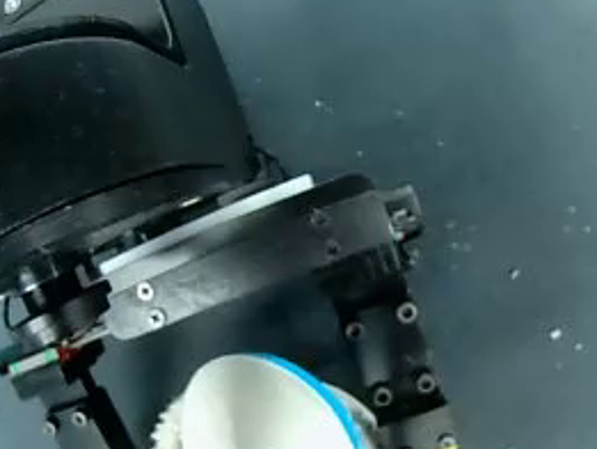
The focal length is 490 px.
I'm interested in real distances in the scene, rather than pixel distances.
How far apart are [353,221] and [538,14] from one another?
6.42 inches

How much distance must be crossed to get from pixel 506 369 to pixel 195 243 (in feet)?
0.37

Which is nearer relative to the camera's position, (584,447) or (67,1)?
(67,1)

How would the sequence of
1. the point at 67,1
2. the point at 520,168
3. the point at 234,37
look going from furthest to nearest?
the point at 234,37 > the point at 520,168 > the point at 67,1

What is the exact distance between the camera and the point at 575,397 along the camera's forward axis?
14.0 centimetres

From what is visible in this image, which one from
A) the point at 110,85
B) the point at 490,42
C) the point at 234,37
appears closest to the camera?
the point at 110,85

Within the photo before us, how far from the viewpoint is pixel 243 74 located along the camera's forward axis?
0.703 feet

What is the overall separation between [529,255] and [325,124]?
9.4cm

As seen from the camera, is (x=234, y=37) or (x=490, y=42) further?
(x=234, y=37)

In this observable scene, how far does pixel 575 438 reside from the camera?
0.14 m

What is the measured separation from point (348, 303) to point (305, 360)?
0.06 metres

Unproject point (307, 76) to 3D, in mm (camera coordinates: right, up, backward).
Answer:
(4, 65, -205)

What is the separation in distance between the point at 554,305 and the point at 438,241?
4.8 cm

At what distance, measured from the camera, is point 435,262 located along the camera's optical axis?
0.548ft

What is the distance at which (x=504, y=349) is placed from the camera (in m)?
0.15

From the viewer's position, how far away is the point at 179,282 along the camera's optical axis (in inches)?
4.31

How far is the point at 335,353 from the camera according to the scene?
0.17m

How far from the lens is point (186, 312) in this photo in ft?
0.36

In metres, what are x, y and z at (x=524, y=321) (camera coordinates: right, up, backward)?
(0.079, -0.032, -0.153)

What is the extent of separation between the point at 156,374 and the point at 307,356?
6.3 cm

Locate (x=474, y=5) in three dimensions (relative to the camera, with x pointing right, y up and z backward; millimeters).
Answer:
(79, 105, -199)

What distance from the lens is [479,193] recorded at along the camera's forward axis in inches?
6.73

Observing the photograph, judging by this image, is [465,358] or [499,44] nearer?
[465,358]
